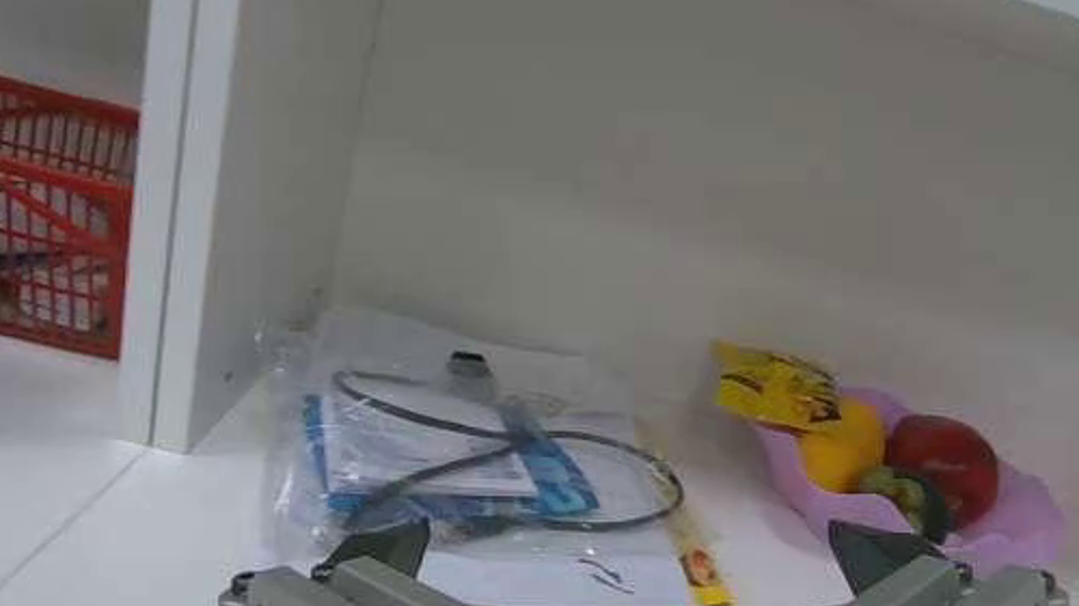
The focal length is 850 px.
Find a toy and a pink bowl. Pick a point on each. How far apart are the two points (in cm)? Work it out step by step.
Toy: at (941, 449), depth ~ 56.4 cm
Pink bowl: at (1028, 546), depth ~ 50.9 cm
Offset in the image plane ~ 6.0 cm
Depth offset = 56.4 - 50.9 = 5.5 cm
Distance = sqrt(offset in the image plane**2 + depth offset**2) = sqrt(6.0**2 + 5.5**2) = 8.1 cm
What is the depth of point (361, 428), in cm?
42.6
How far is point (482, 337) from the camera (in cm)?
65.2
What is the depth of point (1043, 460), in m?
0.684
